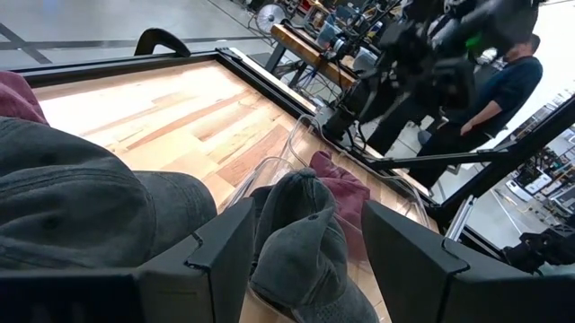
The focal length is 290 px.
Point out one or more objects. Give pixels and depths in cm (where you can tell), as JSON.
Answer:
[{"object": "person", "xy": [503, 90]}, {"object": "loose grey hat", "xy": [82, 206], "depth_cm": 24.1}]

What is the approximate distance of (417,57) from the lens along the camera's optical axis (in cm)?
41.4

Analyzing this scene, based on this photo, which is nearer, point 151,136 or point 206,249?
point 206,249

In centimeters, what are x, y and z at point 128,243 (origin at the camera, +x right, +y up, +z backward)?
(-13.9, -6.9, -25.0)

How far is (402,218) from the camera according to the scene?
0.289 feet

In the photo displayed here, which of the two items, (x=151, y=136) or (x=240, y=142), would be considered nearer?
(x=151, y=136)

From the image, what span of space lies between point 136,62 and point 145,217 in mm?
402

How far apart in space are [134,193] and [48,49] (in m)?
2.35

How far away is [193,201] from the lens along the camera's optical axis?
331 mm

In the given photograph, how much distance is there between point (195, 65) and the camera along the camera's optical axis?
0.72 metres

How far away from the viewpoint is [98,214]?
248mm

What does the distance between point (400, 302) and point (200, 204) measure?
29.1cm

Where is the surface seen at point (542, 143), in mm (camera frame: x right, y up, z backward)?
(579, 48, -659)

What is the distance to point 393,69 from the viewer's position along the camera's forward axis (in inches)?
17.61

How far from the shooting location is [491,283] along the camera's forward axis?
0.05 meters

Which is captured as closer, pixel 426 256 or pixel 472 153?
pixel 426 256

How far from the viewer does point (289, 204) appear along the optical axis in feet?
1.02

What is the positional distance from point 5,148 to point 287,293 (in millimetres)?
263
